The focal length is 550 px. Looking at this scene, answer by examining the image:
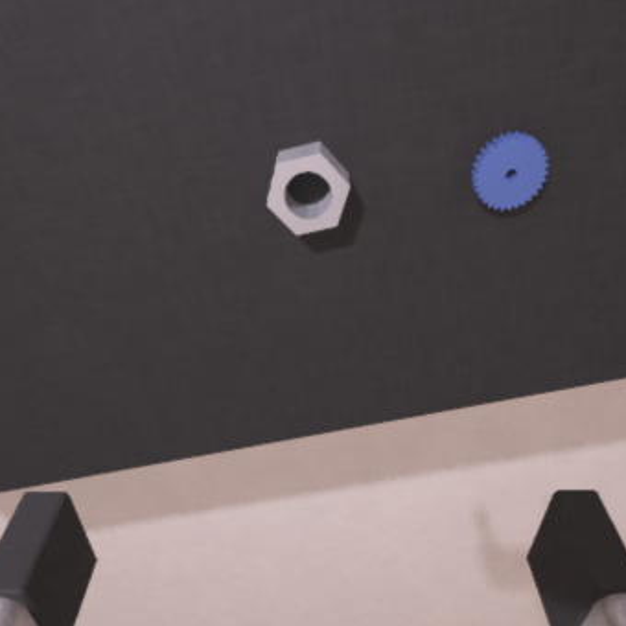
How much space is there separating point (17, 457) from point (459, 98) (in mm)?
399

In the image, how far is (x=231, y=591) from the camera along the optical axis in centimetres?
177.0

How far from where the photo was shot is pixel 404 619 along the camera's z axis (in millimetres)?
1878

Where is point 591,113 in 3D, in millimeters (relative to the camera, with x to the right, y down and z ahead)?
(142, -100, 295)

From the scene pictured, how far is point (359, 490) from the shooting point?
1.50 m

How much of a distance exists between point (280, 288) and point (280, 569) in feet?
5.26

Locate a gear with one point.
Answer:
(503, 161)

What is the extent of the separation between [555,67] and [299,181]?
0.448 ft

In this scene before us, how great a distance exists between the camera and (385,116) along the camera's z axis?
29.6 cm

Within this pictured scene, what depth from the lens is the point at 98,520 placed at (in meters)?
1.56

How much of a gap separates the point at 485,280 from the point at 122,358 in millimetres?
243

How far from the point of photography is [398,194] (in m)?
0.32

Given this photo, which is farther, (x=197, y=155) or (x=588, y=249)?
(x=588, y=249)

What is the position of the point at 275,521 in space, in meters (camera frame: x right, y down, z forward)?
(-0.114, 0.622, 1.569)

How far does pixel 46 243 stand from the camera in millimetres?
331

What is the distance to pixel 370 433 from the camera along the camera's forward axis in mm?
1379

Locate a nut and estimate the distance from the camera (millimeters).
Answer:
(308, 212), 310 millimeters
